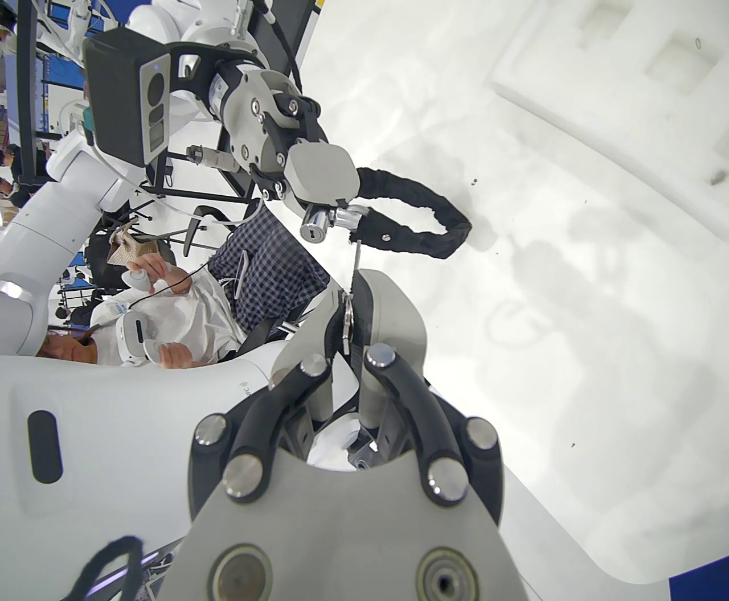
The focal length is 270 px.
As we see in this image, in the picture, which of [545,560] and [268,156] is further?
[545,560]

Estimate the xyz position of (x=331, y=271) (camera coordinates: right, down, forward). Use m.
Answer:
(-0.051, -0.039, 0.584)

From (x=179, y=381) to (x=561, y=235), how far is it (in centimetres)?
54.5

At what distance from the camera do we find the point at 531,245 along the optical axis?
346 millimetres

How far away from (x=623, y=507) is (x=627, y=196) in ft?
1.28

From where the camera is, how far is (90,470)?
0.808 feet

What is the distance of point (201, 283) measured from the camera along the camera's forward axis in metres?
0.93

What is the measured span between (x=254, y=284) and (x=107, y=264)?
163.3 cm

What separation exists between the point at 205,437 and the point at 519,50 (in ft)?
1.48

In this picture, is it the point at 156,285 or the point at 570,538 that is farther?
the point at 156,285

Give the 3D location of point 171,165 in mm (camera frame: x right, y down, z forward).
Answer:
(-1958, -1330, 2808)

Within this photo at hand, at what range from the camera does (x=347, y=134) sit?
514 millimetres

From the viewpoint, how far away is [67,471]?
233mm

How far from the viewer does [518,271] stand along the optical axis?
359 mm

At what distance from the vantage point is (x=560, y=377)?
0.34 m

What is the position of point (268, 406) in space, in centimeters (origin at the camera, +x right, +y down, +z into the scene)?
(-2.3, 3.1, 7.1)

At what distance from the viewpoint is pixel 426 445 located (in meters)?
0.06

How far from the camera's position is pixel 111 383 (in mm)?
317

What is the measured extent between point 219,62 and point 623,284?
45.8 cm

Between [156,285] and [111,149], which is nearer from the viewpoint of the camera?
[111,149]

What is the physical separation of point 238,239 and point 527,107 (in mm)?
807

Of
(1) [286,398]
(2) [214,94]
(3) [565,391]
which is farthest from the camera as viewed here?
(3) [565,391]

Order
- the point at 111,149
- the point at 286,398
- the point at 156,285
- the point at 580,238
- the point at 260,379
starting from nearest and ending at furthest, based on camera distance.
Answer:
the point at 286,398 → the point at 111,149 → the point at 580,238 → the point at 260,379 → the point at 156,285
